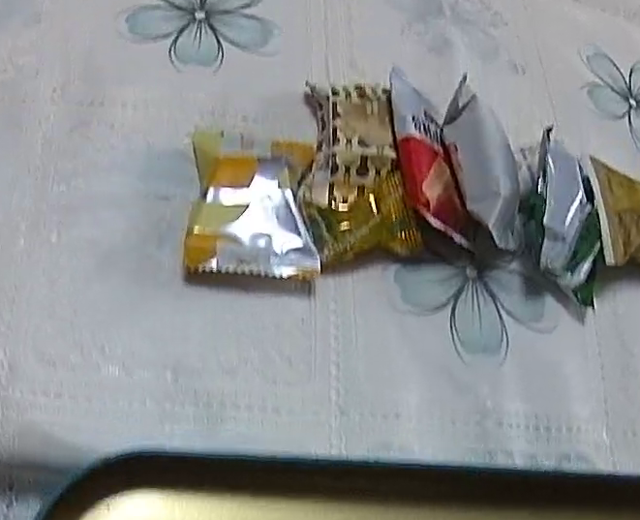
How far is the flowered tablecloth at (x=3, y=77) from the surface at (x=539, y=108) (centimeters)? approximately 27.2 cm
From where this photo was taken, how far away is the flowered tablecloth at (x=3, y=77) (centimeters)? approximately 30.9 cm
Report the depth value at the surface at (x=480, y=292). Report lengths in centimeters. approximately 31.0 cm
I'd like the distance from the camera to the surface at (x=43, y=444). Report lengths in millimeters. approximately 239 mm
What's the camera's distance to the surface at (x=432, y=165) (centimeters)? approximately 30.4 cm
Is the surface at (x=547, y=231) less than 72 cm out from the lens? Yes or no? yes
